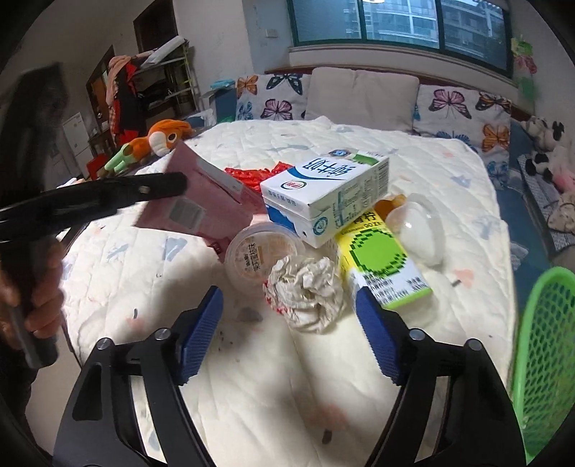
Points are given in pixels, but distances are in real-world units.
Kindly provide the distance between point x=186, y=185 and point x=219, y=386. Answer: 16.0 centimeters.
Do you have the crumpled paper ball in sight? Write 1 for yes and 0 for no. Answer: 1
